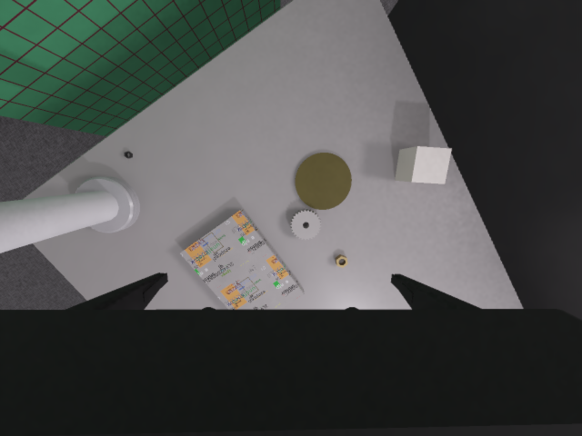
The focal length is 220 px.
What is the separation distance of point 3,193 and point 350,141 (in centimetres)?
184.9

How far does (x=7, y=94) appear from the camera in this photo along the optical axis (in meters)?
0.439

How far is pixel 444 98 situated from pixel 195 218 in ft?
2.401

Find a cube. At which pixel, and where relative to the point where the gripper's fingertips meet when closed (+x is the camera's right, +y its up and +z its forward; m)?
(423,164), offset (0.196, 0.105, 0.216)

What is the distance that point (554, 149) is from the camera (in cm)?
46.1

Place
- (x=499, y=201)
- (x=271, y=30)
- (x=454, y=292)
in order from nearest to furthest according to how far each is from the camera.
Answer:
(x=271, y=30), (x=454, y=292), (x=499, y=201)

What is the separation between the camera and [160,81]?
26.09 inches

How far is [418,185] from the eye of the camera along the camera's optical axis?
380 millimetres

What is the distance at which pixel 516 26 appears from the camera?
0.403 m

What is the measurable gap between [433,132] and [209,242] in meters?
0.408

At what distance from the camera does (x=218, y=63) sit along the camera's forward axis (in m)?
0.332

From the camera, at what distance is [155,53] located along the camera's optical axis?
56.1 centimetres

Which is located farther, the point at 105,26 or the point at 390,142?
the point at 105,26

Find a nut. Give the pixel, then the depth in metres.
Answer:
(342, 263), 0.400 metres

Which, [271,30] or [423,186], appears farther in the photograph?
[423,186]

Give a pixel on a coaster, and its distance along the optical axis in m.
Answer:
(323, 181), 0.369 m

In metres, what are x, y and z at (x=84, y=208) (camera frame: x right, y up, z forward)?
(-0.269, 0.012, 0.290)

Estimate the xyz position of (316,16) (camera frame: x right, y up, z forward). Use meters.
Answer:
(0.038, 0.292, 0.324)

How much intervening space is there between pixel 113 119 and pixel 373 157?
784mm

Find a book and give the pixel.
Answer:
(243, 266)

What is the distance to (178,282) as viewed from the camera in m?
0.402

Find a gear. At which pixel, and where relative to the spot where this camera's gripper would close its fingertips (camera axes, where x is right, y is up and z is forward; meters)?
(302, 219), offset (0.023, 0.026, 0.264)
